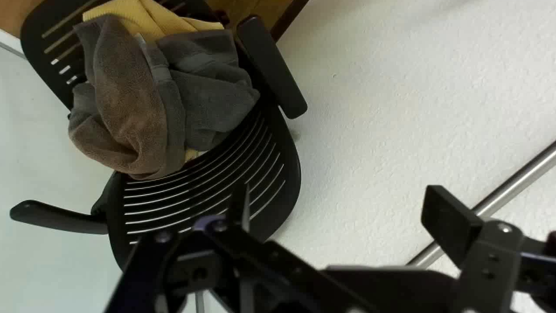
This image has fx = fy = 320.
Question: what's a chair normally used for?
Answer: sitting on

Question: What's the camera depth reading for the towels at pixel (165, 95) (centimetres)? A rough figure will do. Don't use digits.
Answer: Sixty-seven centimetres.

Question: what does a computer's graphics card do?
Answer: It processes and renders images for output to a display.

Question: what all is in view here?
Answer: A black chair with grey, brown and yellow cloths piled on it, a metal bar, a pale floor, and black gripper parts at the bottom edge.

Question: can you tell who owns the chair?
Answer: No, the photo doesn't show who the chair belongs to.

